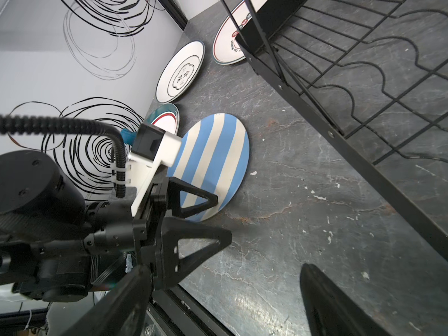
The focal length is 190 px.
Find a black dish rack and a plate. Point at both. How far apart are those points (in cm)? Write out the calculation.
Black dish rack: pixel (301, 40), depth ≈ 32.2 cm
Plate: pixel (180, 71), depth ≈ 57.2 cm
Offset in the image plane ≈ 27.4 cm
Depth offset = 57.2 - 32.2 = 25.0 cm
Straight-line distance = √(offset in the image plane² + depth offset²) = √(27.4² + 25.0²) = 37.1 cm
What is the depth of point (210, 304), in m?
0.26
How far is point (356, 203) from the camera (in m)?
0.20
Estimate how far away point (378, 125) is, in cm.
20.7
